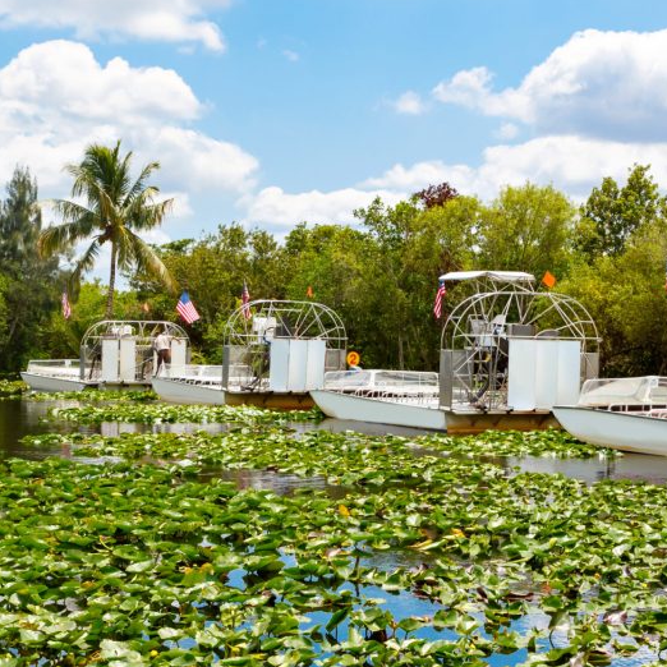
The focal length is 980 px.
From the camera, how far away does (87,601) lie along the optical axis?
6.97 meters

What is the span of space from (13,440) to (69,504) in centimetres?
981

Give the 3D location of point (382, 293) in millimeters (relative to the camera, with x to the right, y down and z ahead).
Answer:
(2043, -1692, 41360)

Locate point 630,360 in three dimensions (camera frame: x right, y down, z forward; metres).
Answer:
(9.98, 0.92, 33.88)

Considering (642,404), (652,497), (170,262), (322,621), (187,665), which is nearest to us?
(187,665)

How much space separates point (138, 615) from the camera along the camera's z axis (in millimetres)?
6639

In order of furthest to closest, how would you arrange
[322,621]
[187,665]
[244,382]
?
1. [244,382]
2. [322,621]
3. [187,665]

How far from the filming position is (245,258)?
5073 cm

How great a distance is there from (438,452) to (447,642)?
12.2m

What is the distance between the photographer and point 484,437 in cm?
2038

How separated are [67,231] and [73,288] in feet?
12.3

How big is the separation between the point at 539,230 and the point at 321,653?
3491 cm

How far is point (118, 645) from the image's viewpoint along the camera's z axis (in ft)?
18.9

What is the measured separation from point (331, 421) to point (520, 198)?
17.5m

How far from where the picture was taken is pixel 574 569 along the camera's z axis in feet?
27.9

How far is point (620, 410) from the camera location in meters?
20.1

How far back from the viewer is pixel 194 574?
7.46 metres

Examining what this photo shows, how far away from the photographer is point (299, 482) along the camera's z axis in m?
14.1

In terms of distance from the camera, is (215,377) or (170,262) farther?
(170,262)

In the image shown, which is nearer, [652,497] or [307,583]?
[307,583]

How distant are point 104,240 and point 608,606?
110ft

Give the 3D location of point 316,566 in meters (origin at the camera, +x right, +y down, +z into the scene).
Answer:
(-0.14, 1.88, 7.92)
